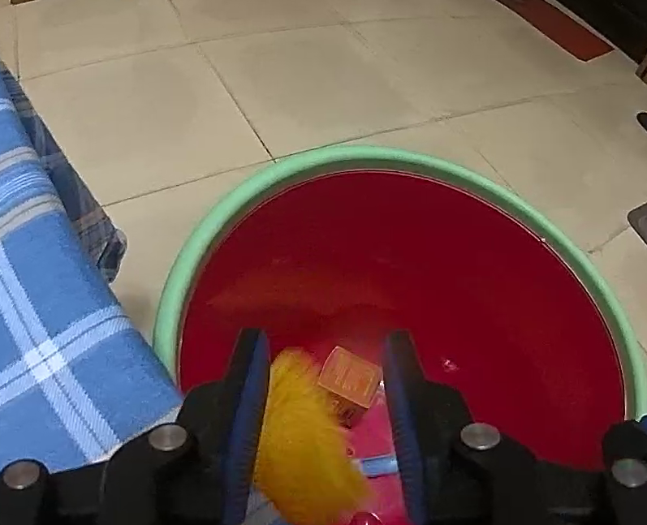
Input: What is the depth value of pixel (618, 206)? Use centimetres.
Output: 119.0
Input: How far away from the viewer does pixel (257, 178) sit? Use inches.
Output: 10.0
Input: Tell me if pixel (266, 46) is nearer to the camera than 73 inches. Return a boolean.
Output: True
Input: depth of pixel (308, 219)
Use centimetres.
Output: 29.2
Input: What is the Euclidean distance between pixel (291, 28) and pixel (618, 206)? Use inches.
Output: 42.5
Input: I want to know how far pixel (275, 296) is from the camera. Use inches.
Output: 13.3
